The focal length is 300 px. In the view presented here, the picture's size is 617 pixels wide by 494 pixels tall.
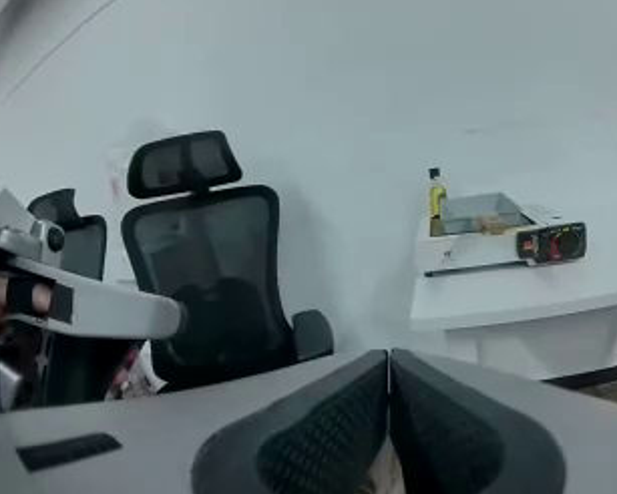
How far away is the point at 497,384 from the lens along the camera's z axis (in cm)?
7.1

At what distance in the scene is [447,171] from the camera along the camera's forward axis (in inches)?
35.79

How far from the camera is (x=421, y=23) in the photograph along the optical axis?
2.634 ft

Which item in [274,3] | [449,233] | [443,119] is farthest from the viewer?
[274,3]

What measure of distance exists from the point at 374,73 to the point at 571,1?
0.768 metres

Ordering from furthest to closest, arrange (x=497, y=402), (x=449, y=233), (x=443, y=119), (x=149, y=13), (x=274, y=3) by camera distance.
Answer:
(x=149, y=13)
(x=274, y=3)
(x=443, y=119)
(x=449, y=233)
(x=497, y=402)

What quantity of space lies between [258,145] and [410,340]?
0.958 m

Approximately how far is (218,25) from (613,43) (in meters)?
1.536

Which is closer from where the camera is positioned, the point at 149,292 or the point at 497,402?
the point at 497,402

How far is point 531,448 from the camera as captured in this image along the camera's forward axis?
0.143 feet

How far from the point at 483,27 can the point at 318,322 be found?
1052mm

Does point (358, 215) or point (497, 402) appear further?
point (358, 215)

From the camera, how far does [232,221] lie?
102.4 cm

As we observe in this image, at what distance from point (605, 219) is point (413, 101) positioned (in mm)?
713

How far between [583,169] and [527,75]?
381 mm

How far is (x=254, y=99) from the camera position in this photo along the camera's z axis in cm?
110.2

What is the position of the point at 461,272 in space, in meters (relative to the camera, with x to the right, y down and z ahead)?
(0.301, 0.057, 0.558)

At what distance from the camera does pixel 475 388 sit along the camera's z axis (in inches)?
2.76

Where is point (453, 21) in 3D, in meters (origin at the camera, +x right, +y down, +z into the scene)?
(0.449, -0.752, 0.760)

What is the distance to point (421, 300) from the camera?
50.1 centimetres

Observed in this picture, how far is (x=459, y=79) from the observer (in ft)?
2.657

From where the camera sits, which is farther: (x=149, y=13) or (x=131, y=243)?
(x=149, y=13)

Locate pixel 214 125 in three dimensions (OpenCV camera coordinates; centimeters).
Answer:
(-40.1, -48.1, 119.8)
